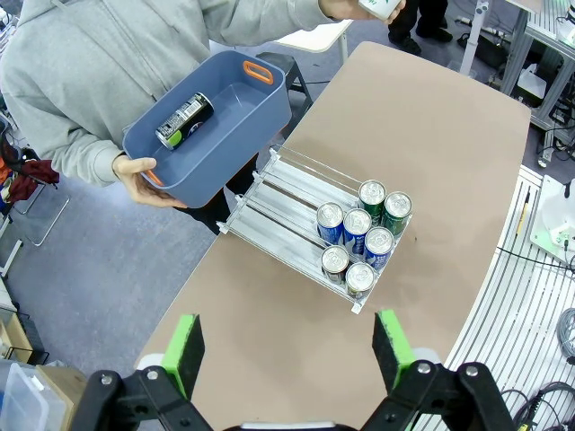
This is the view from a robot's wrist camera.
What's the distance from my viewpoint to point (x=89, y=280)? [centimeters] 180.9
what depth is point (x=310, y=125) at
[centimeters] 84.6
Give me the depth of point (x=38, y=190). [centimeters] 223.1
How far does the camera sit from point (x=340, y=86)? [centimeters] 88.0
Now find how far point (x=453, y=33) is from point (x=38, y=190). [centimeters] 375.6
